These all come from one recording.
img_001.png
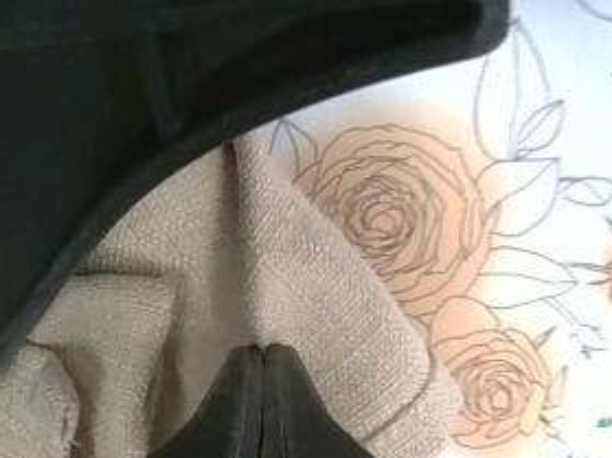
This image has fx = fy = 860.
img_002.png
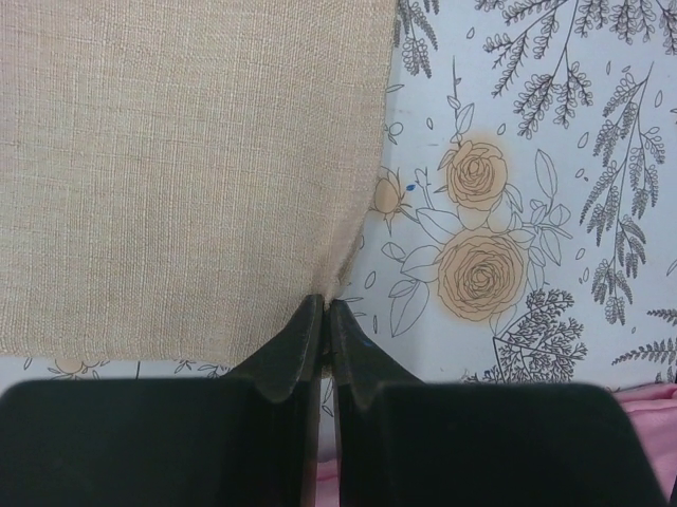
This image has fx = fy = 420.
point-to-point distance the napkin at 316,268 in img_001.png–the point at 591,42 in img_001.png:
2.7 inches
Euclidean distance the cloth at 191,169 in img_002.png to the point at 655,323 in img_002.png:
8.4 inches
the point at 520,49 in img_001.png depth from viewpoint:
6.3 inches
